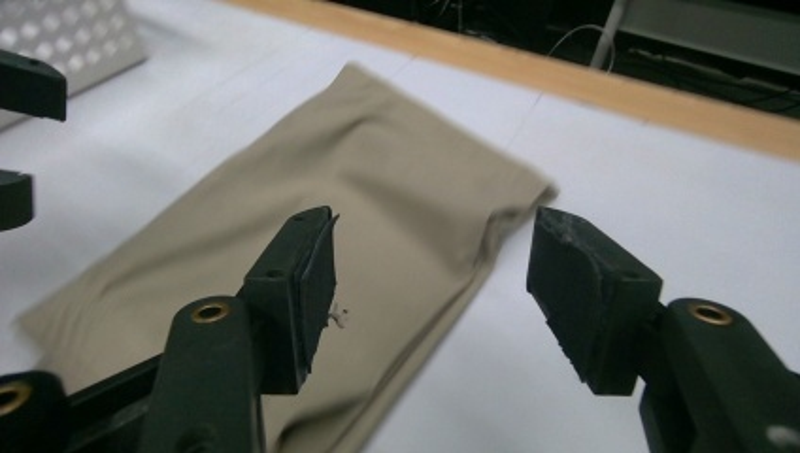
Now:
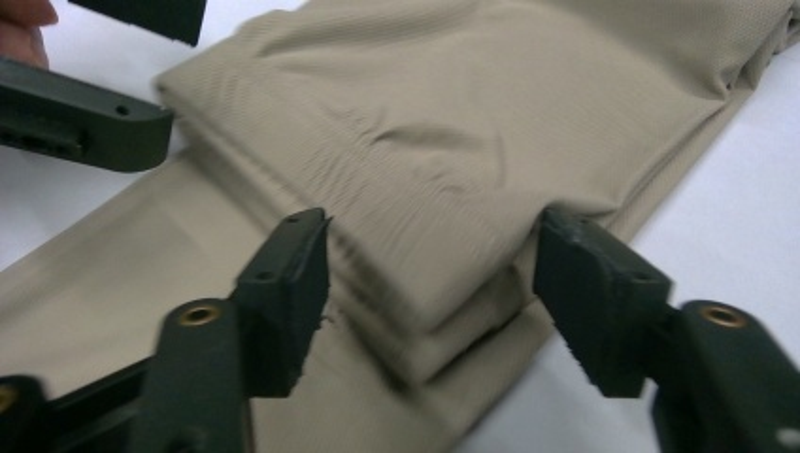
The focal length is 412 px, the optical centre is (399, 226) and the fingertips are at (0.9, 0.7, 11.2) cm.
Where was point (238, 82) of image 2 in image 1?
[78, 327]
